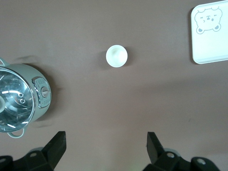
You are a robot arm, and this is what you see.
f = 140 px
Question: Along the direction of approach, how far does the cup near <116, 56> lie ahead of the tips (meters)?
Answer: Looking down the gripper's axis, the fingertips are behind the cup near <116, 56> by 0.374 m.

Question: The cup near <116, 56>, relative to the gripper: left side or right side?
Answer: From the hand's current position, the cup near <116, 56> is to the right.

